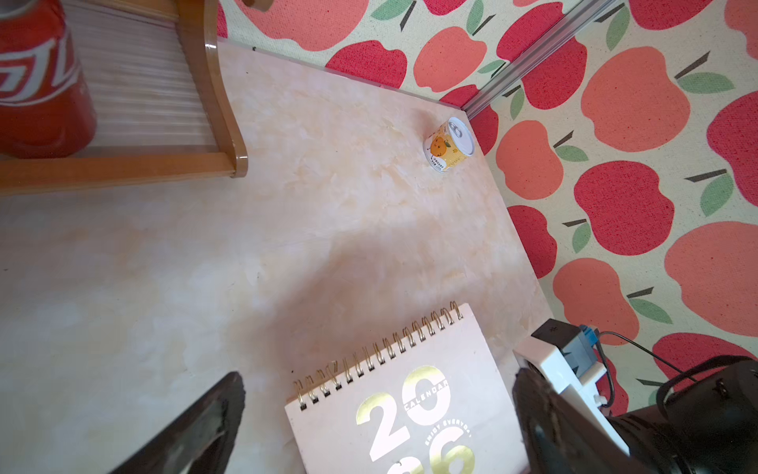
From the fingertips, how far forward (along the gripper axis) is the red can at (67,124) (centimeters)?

roughly 12.0 centimeters

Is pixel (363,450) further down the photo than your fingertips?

yes

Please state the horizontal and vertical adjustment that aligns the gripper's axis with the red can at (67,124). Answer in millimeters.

left: 199 millimeters, up: 69 millimeters

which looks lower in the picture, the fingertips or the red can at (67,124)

the fingertips

